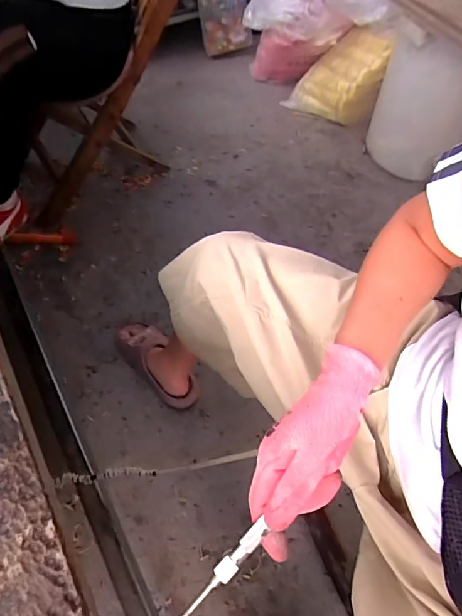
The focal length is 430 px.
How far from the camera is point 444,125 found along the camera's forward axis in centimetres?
116.2

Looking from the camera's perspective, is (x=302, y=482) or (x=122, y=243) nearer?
(x=302, y=482)

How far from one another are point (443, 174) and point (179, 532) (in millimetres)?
772

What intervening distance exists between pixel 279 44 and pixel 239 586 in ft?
4.770

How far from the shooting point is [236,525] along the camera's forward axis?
2.804ft

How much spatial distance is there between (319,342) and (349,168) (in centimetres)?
96.8

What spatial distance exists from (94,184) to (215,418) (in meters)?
0.771

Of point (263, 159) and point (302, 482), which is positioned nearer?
point (302, 482)

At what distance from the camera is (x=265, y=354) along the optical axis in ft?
1.784

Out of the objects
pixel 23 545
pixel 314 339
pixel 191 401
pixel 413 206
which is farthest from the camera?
pixel 191 401

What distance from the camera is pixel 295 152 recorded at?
55.43 inches

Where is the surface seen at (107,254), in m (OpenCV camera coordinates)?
(-0.330, -0.143, 1.153)

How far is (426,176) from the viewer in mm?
1306

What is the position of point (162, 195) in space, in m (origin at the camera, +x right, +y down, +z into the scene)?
(-0.199, -0.326, 1.249)

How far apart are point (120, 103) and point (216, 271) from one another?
662 mm

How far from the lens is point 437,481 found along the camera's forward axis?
14.96 inches

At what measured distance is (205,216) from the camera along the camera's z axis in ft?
4.059

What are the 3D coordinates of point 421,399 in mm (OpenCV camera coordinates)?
(184, 88, 418)

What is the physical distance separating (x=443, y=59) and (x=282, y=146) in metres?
0.528

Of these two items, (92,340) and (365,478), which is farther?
(92,340)

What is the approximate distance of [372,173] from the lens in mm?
1353

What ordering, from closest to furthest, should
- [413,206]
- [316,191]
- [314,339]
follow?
[413,206] < [314,339] < [316,191]

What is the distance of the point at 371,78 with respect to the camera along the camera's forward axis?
1.303 meters
